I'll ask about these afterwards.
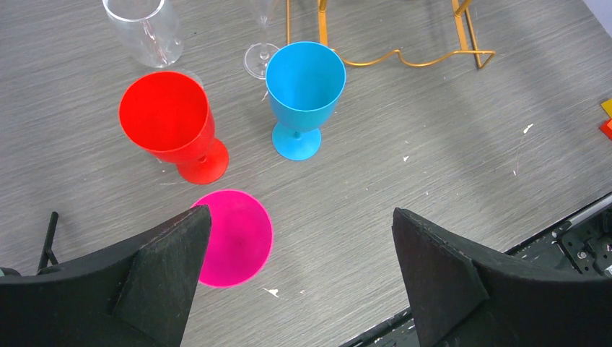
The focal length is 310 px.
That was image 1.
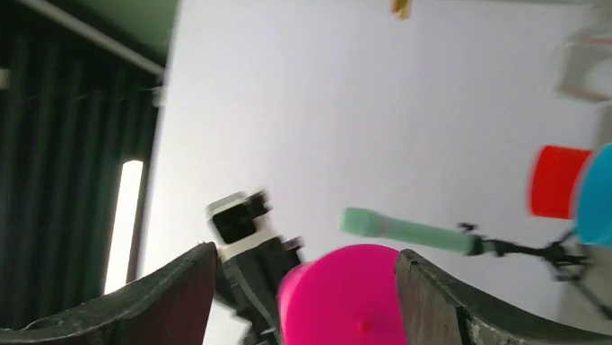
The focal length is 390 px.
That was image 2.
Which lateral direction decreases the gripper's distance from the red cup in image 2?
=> Right
